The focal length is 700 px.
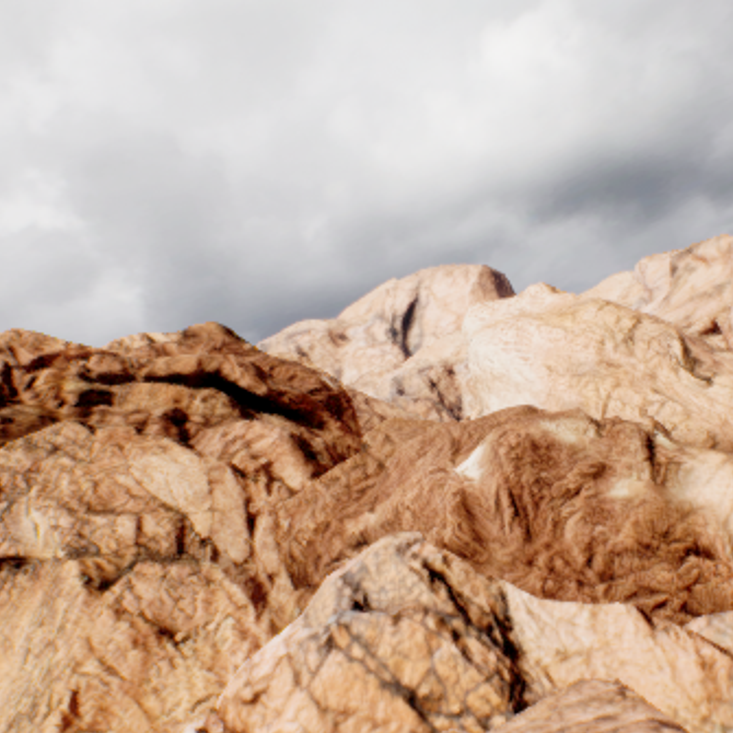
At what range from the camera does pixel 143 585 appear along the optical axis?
3200cm

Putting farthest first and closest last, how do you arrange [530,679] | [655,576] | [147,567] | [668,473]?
[147,567]
[668,473]
[655,576]
[530,679]

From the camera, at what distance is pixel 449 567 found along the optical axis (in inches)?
1095

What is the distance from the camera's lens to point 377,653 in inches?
1000

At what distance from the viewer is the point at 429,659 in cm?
2498

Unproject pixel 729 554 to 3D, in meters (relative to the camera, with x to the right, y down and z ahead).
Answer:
(15.00, 7.86, 26.63)

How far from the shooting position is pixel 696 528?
27.5m

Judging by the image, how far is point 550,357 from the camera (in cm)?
3903

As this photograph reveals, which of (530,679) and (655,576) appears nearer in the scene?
(530,679)

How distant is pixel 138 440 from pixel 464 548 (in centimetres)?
1809

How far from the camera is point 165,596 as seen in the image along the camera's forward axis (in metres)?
32.0

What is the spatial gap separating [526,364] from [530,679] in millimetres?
19161

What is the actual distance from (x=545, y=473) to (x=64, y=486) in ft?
71.2

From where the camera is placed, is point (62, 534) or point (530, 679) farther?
point (62, 534)

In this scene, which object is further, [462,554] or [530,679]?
[462,554]

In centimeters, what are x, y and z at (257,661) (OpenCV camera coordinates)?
(-376, 1094, 2692)

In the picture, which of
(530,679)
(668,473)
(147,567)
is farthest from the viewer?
(147,567)

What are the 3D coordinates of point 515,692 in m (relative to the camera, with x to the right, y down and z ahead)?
(5.40, 11.68, 24.34)

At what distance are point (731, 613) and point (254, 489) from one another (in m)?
23.9

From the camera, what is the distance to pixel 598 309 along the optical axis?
38162 millimetres

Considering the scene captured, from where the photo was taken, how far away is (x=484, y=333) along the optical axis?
43745mm

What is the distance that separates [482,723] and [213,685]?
459 inches

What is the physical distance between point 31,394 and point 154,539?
12284 mm
